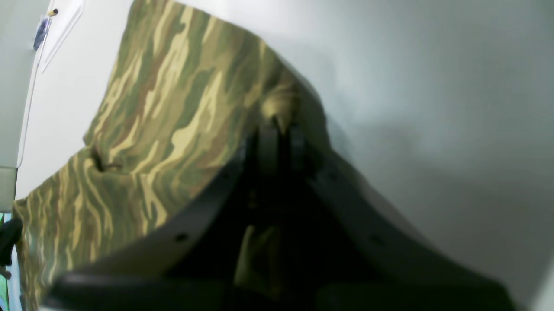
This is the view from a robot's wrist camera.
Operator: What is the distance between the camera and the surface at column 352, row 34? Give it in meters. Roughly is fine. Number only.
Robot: 0.11
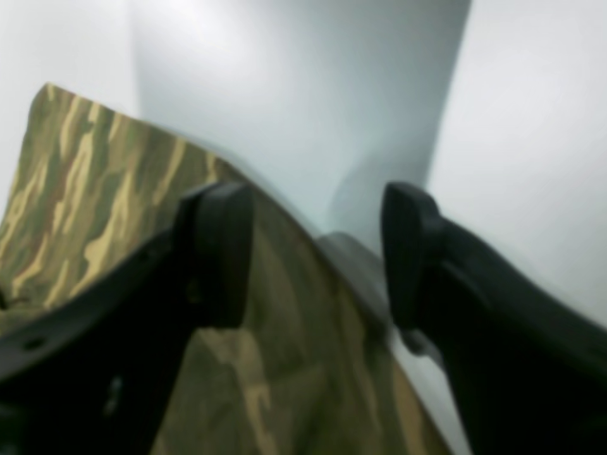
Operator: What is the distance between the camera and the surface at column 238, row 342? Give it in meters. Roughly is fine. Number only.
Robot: 0.15
